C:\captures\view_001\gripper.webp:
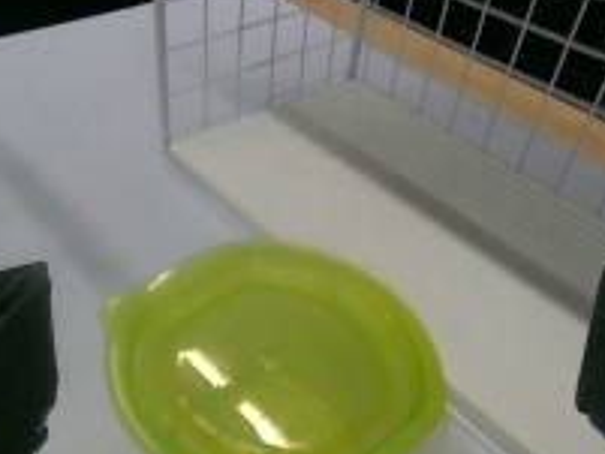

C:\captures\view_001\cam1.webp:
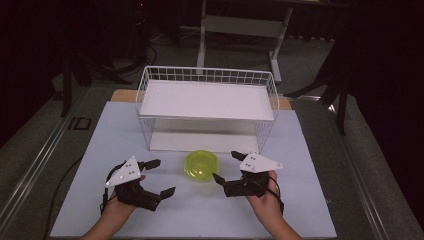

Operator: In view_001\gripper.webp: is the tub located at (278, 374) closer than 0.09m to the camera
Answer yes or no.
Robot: no
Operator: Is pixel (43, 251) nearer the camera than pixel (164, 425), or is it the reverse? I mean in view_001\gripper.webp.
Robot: pixel (164, 425)
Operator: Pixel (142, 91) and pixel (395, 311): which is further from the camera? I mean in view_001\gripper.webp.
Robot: pixel (142, 91)
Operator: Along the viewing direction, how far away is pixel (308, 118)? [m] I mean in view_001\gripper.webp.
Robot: 0.415m
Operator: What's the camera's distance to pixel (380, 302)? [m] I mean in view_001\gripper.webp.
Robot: 0.230m
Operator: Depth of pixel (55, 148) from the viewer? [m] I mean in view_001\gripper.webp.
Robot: 0.388m
